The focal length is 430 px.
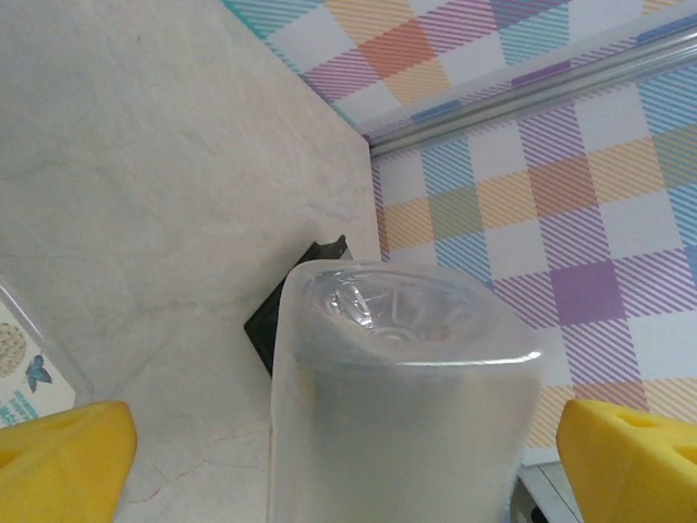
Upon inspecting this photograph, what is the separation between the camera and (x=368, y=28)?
556mm

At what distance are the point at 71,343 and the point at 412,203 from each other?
648 mm

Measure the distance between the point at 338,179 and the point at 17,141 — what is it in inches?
17.01

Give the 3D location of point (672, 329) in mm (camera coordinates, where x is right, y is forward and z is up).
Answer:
(458, 586, -92)

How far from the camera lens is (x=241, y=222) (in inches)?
16.52

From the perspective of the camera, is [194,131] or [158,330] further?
[194,131]

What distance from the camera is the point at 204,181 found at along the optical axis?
0.383 metres

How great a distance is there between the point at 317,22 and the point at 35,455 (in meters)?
0.576

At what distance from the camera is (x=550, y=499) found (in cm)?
15.4

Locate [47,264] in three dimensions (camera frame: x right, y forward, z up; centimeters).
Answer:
(-17.5, 25.2, -0.1)

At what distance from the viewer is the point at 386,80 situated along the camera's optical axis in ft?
2.176

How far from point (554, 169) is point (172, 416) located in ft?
2.189

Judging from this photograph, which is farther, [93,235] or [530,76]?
[530,76]

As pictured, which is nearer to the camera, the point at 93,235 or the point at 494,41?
the point at 93,235

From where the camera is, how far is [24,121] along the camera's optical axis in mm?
255

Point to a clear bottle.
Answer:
(403, 360)

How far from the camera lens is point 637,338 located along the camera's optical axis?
0.604 m

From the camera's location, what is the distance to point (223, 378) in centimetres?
36.0
